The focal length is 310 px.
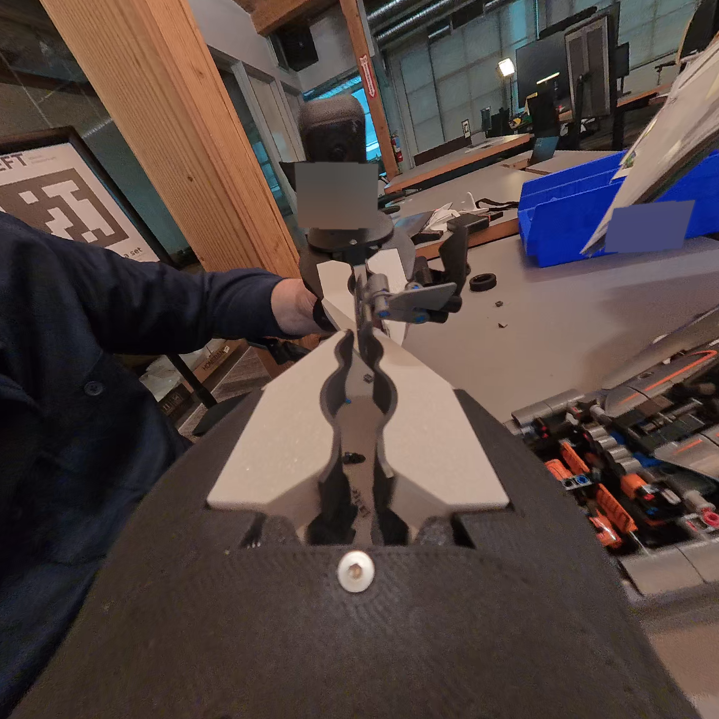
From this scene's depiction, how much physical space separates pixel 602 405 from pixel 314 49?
22.204 feet

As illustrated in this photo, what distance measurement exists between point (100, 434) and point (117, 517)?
0.080 meters

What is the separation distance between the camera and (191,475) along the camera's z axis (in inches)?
2.69

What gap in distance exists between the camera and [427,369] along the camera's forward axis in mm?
104

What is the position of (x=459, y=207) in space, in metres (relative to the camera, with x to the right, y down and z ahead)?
(0.271, -0.410, 0.829)

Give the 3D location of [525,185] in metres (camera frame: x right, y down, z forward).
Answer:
(0.331, -0.346, 0.609)

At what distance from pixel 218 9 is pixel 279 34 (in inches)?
67.62

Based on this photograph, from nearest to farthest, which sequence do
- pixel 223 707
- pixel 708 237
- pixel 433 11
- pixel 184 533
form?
1. pixel 223 707
2. pixel 184 533
3. pixel 708 237
4. pixel 433 11

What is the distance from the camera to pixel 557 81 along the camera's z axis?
15.004 feet

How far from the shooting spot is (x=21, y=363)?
26.2 cm

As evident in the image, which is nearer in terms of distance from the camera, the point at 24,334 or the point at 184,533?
the point at 184,533

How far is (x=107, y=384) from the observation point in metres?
0.317

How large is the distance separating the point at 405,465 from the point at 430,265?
69.1 cm

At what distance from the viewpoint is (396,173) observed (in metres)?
4.565

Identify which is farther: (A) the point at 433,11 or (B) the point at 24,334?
(A) the point at 433,11

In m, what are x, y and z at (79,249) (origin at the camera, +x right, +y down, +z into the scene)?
(-0.321, -0.126, 0.353)

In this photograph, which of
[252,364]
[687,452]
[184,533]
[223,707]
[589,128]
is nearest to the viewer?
[223,707]

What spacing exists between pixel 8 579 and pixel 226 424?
30.2 centimetres

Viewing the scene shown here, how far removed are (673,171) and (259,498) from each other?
269 millimetres

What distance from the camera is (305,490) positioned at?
0.219ft

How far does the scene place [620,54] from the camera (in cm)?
330.9

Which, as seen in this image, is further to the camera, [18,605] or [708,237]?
[708,237]

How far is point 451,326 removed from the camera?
1.493 ft
